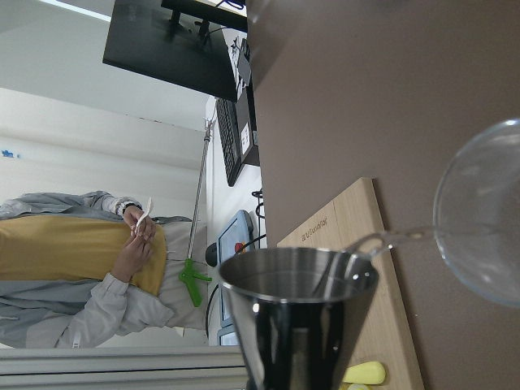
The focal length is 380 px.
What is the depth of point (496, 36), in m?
0.352
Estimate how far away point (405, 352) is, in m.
0.381
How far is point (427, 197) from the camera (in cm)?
40.1
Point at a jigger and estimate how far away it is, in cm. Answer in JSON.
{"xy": [296, 332], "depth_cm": 16.7}
